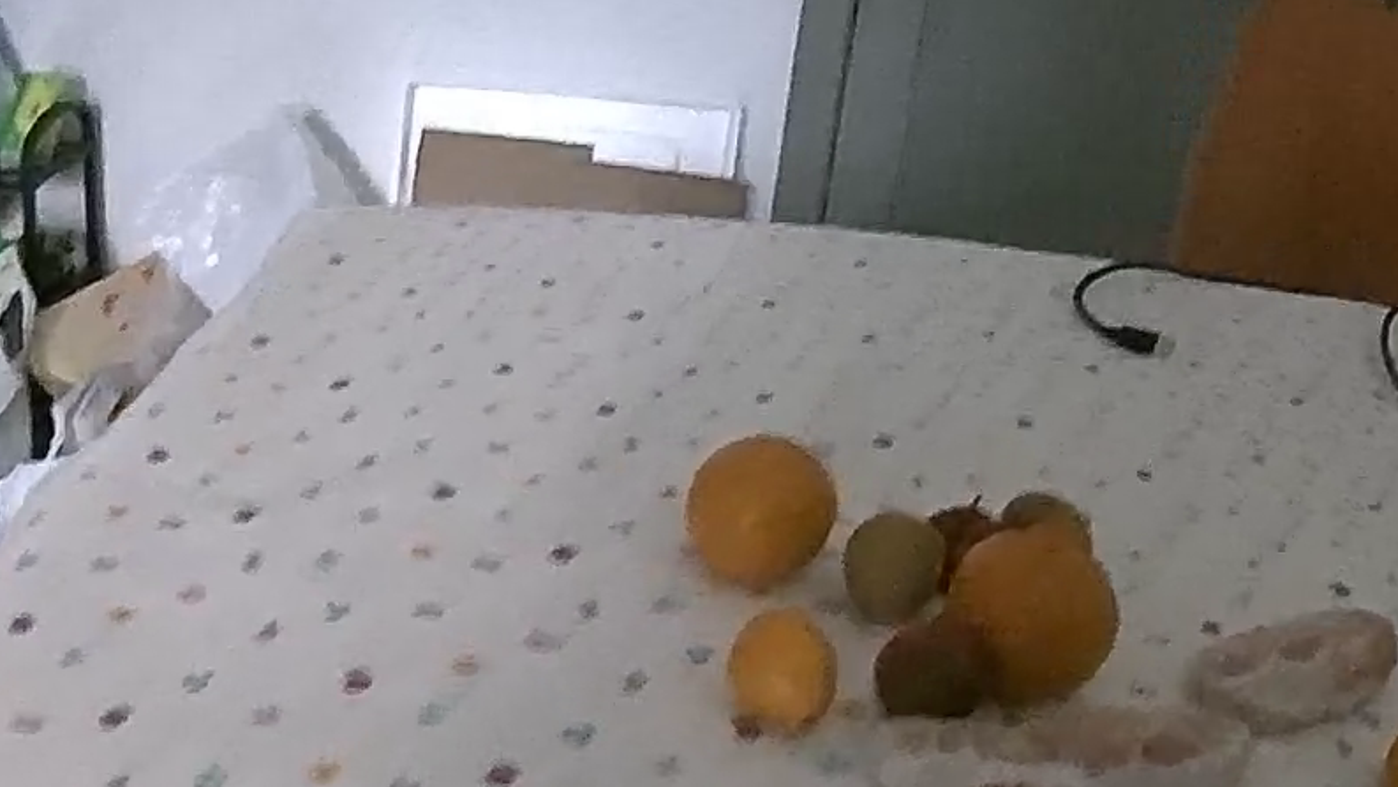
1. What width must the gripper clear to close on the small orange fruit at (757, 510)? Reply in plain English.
roughly 0.036 m
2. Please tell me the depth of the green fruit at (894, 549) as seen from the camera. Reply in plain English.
Approximately 0.328 m.
